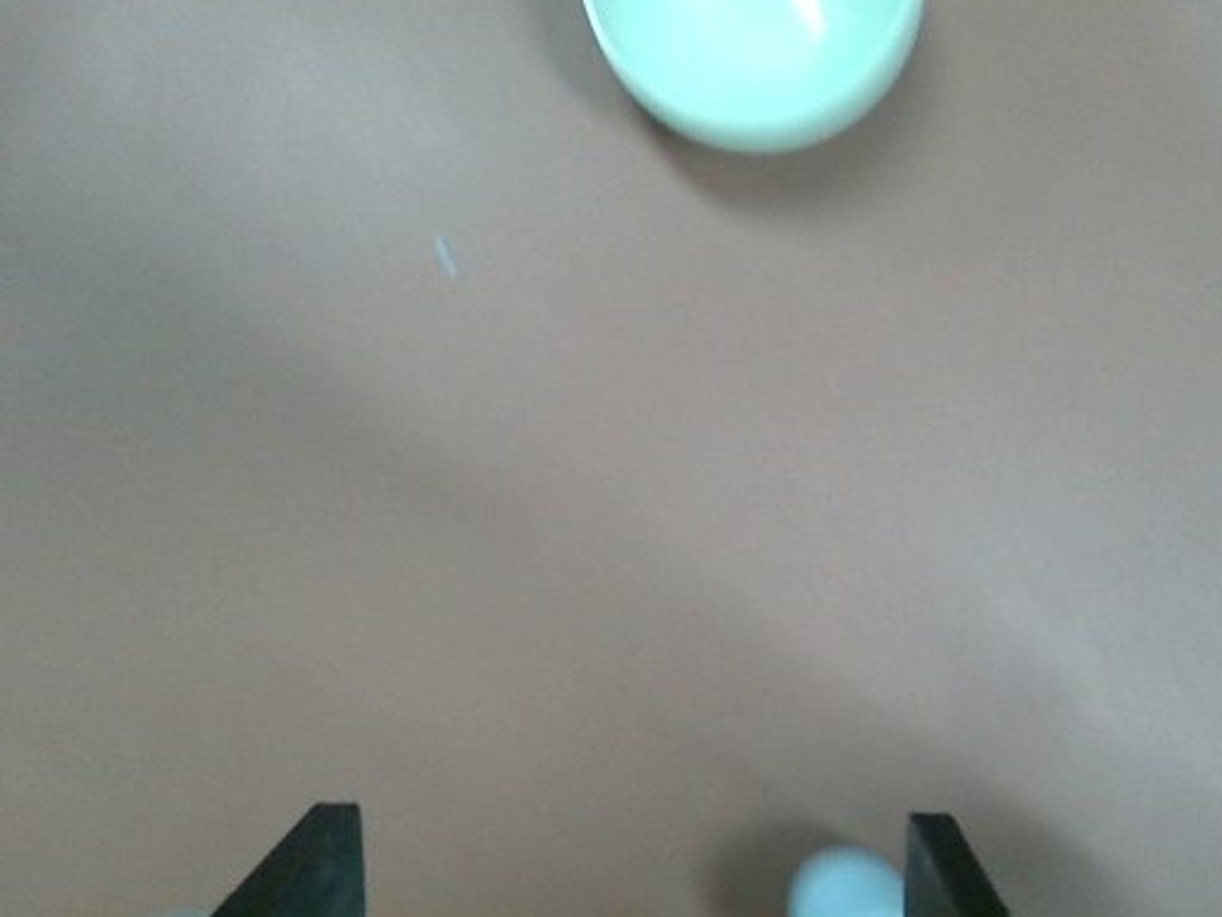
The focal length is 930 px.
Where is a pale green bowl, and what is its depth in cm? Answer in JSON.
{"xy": [758, 39], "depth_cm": 40.1}
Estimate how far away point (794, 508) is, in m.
0.43
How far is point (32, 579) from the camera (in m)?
0.42
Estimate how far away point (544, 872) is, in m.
0.44
